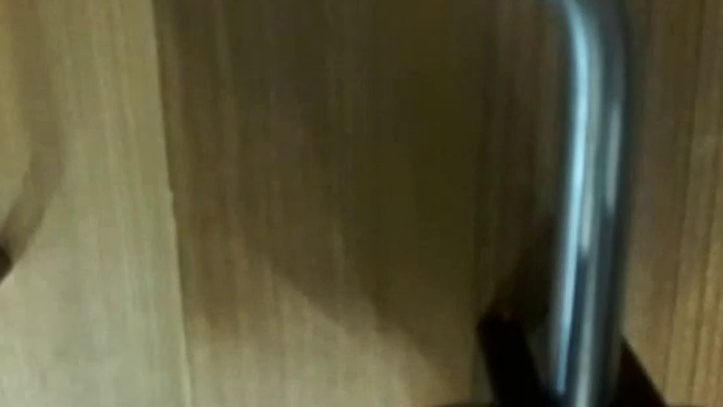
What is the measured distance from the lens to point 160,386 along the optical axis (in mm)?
303

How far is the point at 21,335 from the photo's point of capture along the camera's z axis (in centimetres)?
29.9

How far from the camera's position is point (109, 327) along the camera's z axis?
29.8cm

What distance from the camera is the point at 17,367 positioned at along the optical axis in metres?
0.30

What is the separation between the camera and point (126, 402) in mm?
305

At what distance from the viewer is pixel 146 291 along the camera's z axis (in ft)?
0.96

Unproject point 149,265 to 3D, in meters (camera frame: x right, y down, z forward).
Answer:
(-0.063, 0.019, 0.292)

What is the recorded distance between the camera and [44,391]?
0.30m

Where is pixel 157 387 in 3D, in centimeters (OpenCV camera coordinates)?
(-6.4, 5.8, 30.3)

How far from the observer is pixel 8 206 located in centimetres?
28.7
